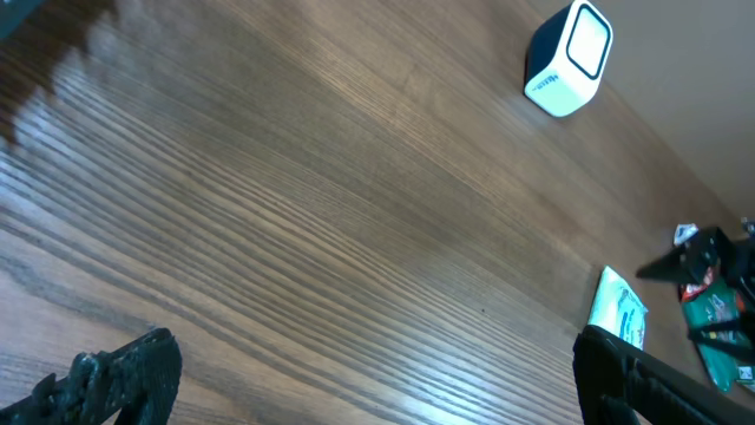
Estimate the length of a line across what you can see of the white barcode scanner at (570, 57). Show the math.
Physical size: about 10.2 cm
Endpoints: (529, 45), (603, 68)
Apparent size = sqrt((603 - 529)^2 + (68 - 45)^2) = 77 px
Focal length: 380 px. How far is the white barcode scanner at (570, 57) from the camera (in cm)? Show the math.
Distance from the camera = focal length * physical size / apparent size = 380 * 10.2 / 77 = 50.3 cm
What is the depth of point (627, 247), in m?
0.570
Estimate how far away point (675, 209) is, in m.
0.699
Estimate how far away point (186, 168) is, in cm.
27.0
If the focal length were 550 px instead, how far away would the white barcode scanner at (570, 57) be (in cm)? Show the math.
Distance from the camera = focal length * physical size / apparent size = 550 * 10.2 / 77 = 72.9 cm
